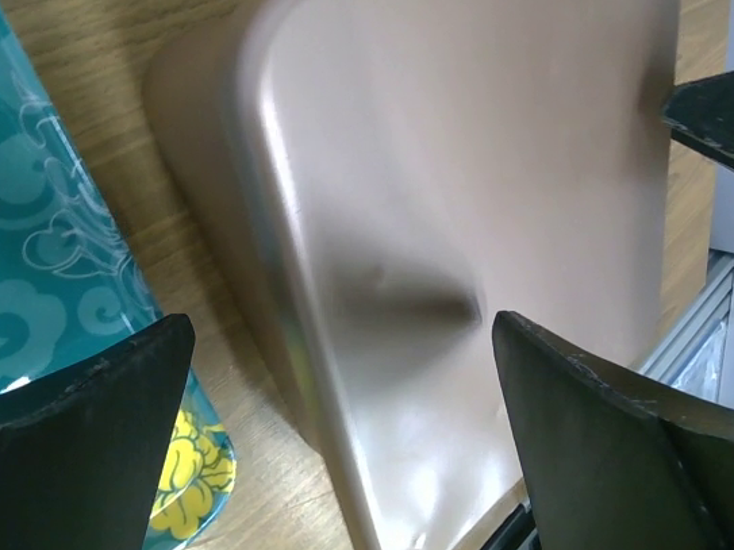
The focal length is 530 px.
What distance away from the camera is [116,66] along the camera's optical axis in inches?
5.61

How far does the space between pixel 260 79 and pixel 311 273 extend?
1.61 inches

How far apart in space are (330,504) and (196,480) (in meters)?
0.082

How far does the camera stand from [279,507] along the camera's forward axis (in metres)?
0.227

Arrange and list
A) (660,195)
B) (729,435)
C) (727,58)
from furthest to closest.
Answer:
1. (727,58)
2. (660,195)
3. (729,435)

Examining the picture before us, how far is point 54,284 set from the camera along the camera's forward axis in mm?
143

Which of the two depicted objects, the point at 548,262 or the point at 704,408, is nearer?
the point at 704,408

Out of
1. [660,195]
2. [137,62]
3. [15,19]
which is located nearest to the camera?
[15,19]

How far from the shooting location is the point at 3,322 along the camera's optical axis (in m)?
0.137

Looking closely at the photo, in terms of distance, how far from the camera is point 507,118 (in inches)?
5.62

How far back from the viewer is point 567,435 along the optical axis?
10.3 cm

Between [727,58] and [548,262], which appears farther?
[727,58]

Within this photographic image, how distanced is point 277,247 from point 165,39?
83mm

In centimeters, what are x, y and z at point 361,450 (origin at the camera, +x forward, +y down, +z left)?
(13.6, 4.5, 0.1)

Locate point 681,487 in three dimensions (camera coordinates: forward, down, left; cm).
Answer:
(6.8, 2.7, -4.0)

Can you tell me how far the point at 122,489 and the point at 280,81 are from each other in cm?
8.6

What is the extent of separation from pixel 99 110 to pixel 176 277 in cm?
5.6

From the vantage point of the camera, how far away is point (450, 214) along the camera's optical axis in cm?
13.7

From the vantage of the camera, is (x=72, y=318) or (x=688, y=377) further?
(x=688, y=377)

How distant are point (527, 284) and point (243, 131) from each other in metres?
0.103

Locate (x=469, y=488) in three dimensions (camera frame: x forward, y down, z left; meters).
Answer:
(0.170, 0.068, -0.033)

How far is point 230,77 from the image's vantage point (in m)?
0.097

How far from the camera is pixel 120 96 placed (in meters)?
0.145
